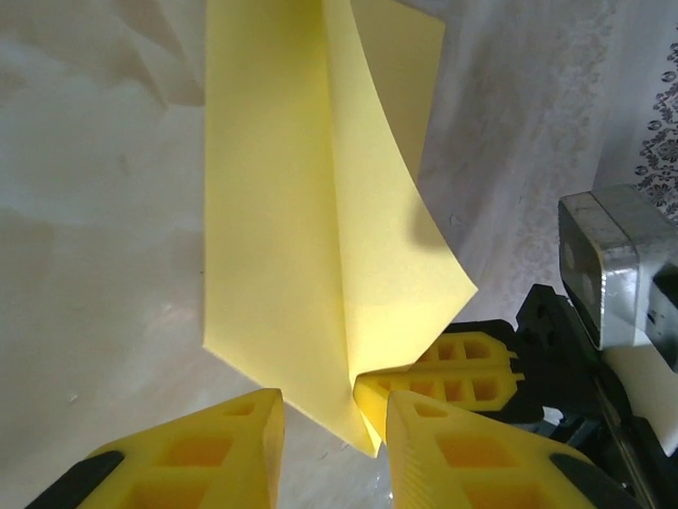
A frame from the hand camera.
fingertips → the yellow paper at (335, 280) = 6.4 cm
